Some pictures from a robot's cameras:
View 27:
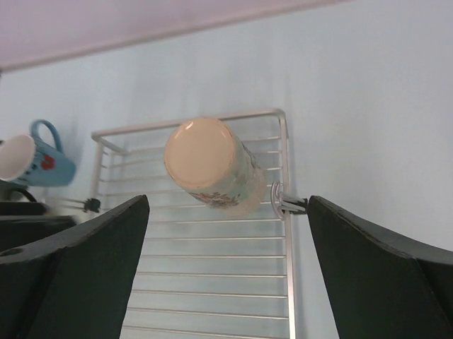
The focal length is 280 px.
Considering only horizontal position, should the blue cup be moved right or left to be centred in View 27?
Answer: Right.
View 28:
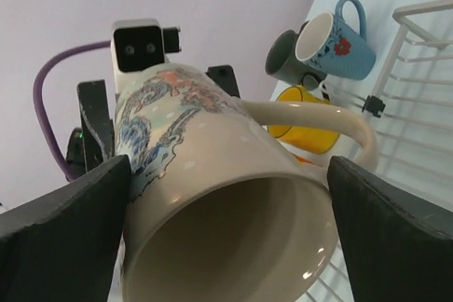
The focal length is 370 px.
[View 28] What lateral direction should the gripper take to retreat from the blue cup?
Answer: Left.
